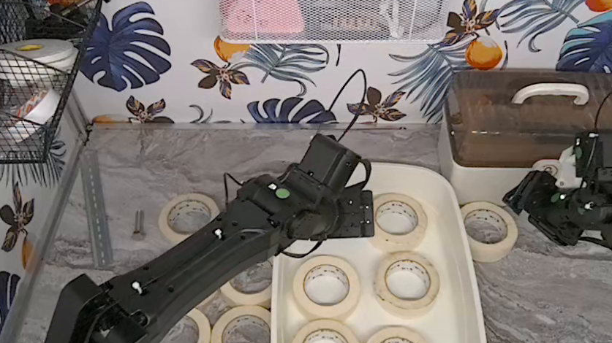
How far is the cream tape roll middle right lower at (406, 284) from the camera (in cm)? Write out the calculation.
Physical span: about 12.0 cm
Edges: (383, 307), (430, 260)
Span in the image = sqrt((430 - 383)^2 + (307 - 260)^2) = 66 px
Focal length: about 550 px
Depth = focal length * physical span / span in the image = 550 * 12.0 / 66 = 100.0 cm
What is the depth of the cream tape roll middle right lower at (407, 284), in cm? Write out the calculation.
Physical span: about 11.1 cm
Edges: (384, 261), (430, 307)
Span in the image = sqrt((430 - 384)^2 + (307 - 261)^2) = 65 px
Depth = focal length * physical span / span in the image = 550 * 11.1 / 65 = 93.9 cm
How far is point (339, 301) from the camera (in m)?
0.939
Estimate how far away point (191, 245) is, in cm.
53.5
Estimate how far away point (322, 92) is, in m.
1.193
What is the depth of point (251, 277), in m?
0.996
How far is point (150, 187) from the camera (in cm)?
112.7
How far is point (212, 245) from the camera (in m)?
0.537
